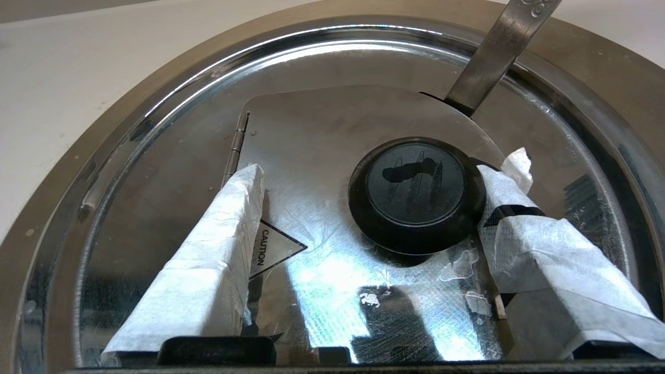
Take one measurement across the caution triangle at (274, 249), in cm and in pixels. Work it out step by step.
Physical size ≈ 1.7 cm
Edges: (259, 275), (284, 233)
Apparent size = √((284 - 259)² + (275 - 233)²) = 49 px
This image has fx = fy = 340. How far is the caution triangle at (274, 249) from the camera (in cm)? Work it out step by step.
Depth = focal length × physical size / apparent size = 340 × 1.7 / 49 = 11.8 cm
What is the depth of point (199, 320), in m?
0.066
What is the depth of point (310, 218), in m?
0.123
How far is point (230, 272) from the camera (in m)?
0.081
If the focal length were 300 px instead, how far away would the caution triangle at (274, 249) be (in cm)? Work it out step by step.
Depth = focal length × physical size / apparent size = 300 × 1.7 / 49 = 10.4 cm
